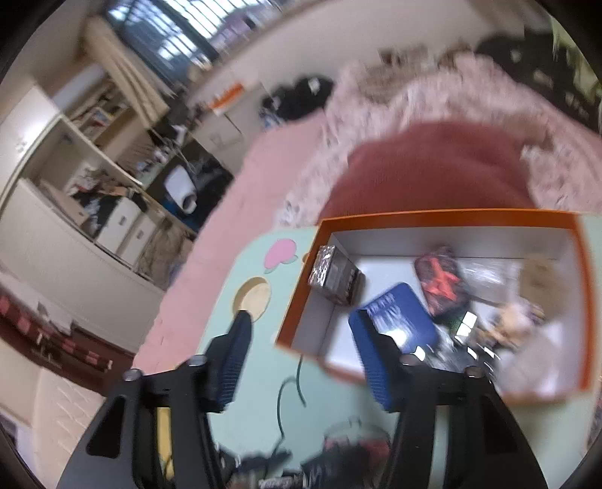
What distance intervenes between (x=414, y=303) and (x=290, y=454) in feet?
0.701

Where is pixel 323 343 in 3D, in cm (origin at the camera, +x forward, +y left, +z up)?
(24.7, -3.1, -9.3)

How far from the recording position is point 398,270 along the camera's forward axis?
0.231 meters

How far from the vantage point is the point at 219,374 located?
0.230 ft

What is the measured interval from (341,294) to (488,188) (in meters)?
0.196

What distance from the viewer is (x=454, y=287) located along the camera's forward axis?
156 mm

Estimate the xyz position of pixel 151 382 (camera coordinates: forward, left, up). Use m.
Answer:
(0.064, 0.053, -0.045)

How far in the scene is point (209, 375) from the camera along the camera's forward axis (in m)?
0.070

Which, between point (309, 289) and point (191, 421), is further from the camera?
point (309, 289)

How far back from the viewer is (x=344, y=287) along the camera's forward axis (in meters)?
0.232

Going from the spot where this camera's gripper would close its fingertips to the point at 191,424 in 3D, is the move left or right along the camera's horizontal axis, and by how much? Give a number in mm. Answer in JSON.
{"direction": "left", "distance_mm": 30}

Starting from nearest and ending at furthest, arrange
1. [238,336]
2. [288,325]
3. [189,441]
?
1. [189,441]
2. [238,336]
3. [288,325]

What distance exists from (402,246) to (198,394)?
0.225 m

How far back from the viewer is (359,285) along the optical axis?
25.2cm

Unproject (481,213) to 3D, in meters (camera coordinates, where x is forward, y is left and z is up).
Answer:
(0.142, -0.154, 0.039)

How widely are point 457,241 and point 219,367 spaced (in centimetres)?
21.4

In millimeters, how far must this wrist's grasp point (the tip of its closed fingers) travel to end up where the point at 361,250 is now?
162

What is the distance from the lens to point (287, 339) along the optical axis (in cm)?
21.3

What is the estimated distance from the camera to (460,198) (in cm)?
18.6

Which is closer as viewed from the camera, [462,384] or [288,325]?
[462,384]

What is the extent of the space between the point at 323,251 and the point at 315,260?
0.045ft

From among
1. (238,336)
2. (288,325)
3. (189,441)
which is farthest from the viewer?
(288,325)

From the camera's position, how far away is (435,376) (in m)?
0.061

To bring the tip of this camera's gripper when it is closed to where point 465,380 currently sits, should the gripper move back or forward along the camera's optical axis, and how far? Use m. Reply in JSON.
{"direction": "back", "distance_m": 0.073}

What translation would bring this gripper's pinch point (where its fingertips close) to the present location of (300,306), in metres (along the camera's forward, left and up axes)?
(0.096, -0.004, -0.008)

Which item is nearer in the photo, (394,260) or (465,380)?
(465,380)
